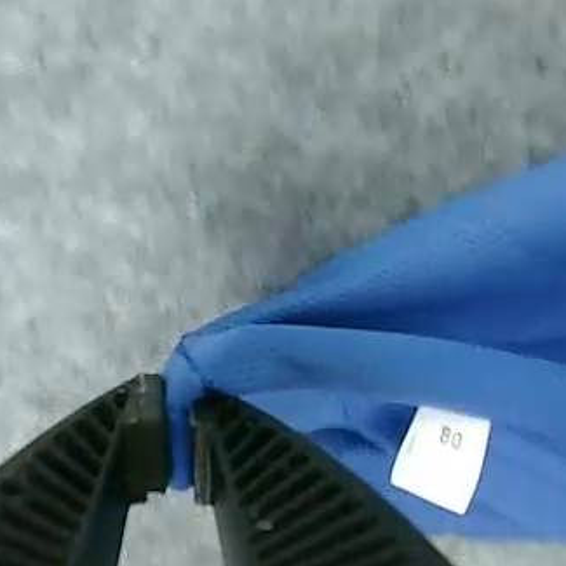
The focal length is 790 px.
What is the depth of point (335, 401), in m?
0.16
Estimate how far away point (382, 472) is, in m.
0.16
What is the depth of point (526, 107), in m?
0.15
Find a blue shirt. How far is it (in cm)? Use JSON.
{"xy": [556, 300], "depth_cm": 14.7}
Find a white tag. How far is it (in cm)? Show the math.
Pixel: (441, 458)
Edges: (403, 443), (481, 469)
Span in pixels = sqrt((481 - 403)**2 + (469 - 443)**2) = 82 px
Actual span ~ 1.7 cm
Depth = focal length * actual span / span in pixels = 790 * 1.7 / 82 = 16.4 cm
